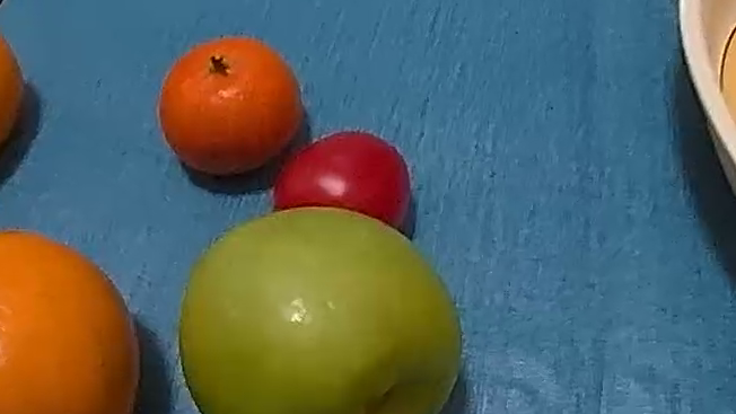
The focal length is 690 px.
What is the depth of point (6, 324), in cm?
11.5
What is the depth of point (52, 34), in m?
0.23
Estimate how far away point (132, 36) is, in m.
0.22
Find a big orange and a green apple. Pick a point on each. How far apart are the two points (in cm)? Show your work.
Big orange: at (8, 351), depth ≈ 11.3 cm
Green apple: at (322, 345), depth ≈ 11.0 cm
Offset in the image plane ≈ 6.0 cm
Depth offset = 11.3 − 11.0 = 0.3 cm
Distance = √(offset in the image plane² + depth offset²) = √(6.0² + 0.3²) = 6.0 cm
